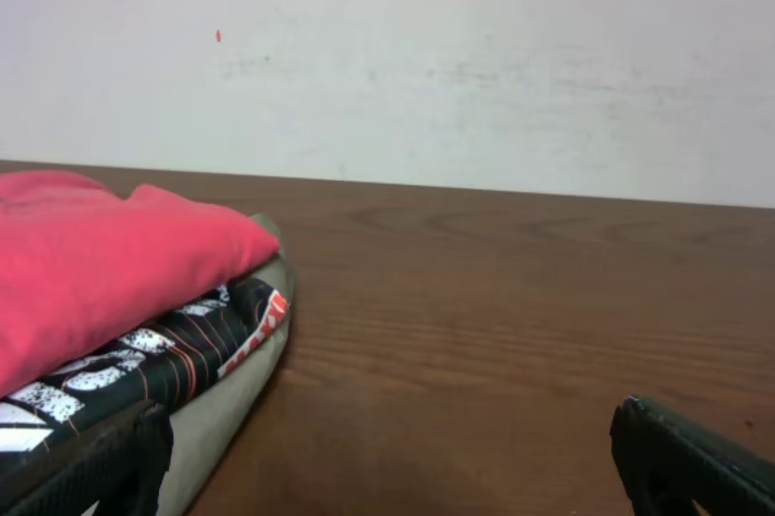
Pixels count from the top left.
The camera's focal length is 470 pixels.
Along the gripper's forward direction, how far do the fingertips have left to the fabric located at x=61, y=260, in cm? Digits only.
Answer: 14.5
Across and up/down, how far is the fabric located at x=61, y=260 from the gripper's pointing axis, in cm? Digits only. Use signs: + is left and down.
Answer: [17.3, 3.6]
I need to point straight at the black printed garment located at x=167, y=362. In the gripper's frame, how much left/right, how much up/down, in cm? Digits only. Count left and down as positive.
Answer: [11.9, 8.6]
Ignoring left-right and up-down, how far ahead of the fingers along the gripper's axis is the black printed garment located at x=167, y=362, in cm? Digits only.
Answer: 12.5
